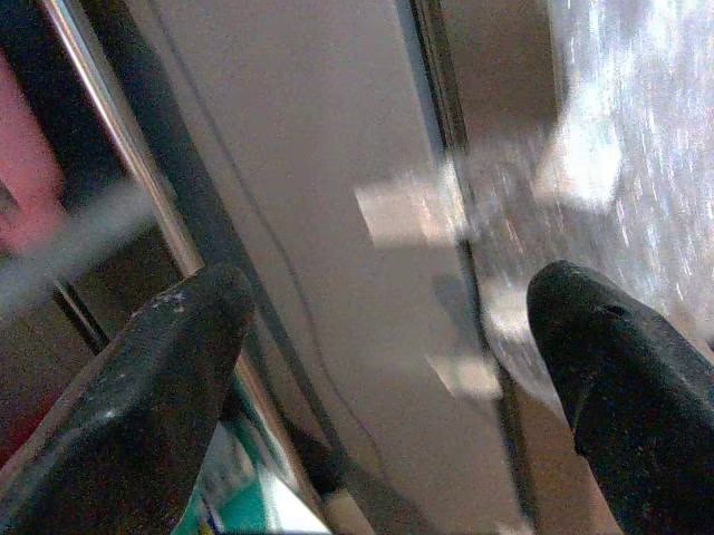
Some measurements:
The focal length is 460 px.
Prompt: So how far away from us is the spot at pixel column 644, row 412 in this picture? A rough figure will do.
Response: It's about 0.06 meters away.

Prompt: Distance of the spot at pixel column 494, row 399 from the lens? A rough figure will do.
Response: Maybe 0.30 meters.

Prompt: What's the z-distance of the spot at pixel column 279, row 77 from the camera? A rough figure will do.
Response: Its depth is about 0.22 meters.

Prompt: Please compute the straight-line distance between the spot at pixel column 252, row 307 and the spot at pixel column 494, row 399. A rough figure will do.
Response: I'd say 0.24 meters.

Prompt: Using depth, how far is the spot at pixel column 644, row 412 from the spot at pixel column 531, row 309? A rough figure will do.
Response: 0.04 meters

